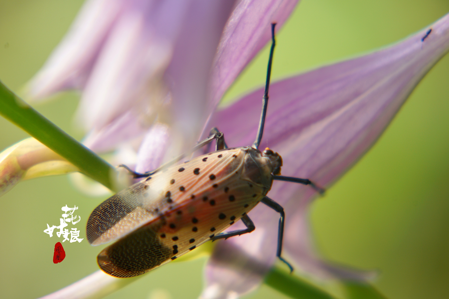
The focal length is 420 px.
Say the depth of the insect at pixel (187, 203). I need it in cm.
4.3 centimetres
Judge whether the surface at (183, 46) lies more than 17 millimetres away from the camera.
yes
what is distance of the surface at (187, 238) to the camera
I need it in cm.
4.3 centimetres
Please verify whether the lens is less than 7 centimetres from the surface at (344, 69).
yes
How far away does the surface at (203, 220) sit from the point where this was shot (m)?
0.043 metres
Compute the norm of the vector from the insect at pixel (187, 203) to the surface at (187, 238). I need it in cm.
0.4 centimetres
